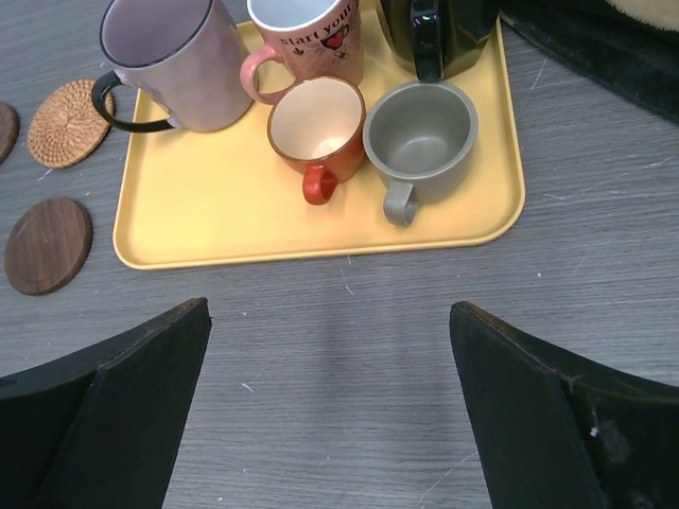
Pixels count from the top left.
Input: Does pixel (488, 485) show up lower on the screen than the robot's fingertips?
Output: Yes
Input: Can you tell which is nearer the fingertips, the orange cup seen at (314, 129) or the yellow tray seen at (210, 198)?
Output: orange cup
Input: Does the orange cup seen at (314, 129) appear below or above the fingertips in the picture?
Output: Above
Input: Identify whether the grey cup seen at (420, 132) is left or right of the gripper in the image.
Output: right
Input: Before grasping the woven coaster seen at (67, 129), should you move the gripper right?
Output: No
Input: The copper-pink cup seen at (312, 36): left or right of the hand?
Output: left
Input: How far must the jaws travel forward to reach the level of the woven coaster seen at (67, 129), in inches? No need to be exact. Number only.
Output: 11
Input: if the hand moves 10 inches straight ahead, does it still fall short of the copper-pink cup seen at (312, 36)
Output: No
